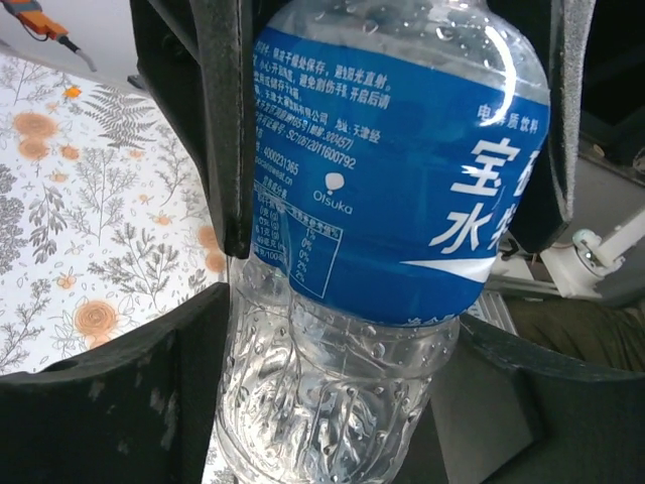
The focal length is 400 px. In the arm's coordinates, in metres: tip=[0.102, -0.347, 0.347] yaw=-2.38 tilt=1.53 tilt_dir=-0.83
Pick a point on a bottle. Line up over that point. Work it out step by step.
Bottle: pixel (383, 202)
Going straight down, the gripper lands at: (167, 446)
Gap right in the picture ≈ -0.028 m, ignoring height (the point only appears right of the landing spot because of the viewpoint)
Gap up in the picture ≈ -0.031 m, ignoring height (the point only appears above the landing spot because of the viewpoint)
Picture right, in the arm's axes = (cos(yaw), sin(yaw)) = (cos(-2.38), sin(-2.38)) = (-0.724, -0.690)
Picture up, in the arm's axes = (-sin(yaw), cos(yaw)) = (0.690, -0.724)
Move = gap right × picture right + gap up × picture up = -0.028 × (-0.724, -0.690) + (-0.031) × (0.690, -0.724) = (-0.001, 0.042) m
New position = tip + move = (0.102, -0.347) + (-0.001, 0.042) = (0.101, -0.305) m
Length of the move = √((-0.001)² + 0.042²) = 0.042 m
Lined up already (within 0.02 m)? 0.042 ≥ 0.02, so no
